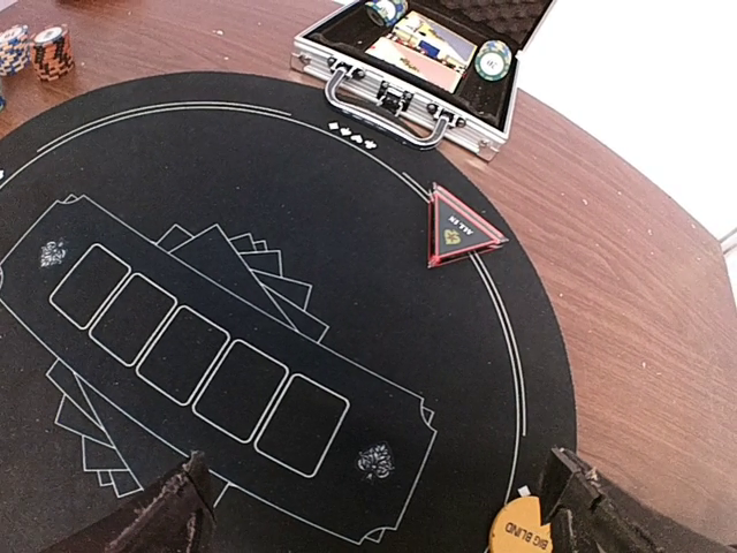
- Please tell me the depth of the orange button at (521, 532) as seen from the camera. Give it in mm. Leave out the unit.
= 177
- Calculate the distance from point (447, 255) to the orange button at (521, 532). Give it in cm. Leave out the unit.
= 18.1
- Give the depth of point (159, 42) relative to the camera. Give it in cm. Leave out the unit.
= 29.6
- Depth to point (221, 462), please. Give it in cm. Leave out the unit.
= 16.1
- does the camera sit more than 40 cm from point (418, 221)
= nope
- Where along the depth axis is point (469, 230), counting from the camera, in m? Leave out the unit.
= 0.271
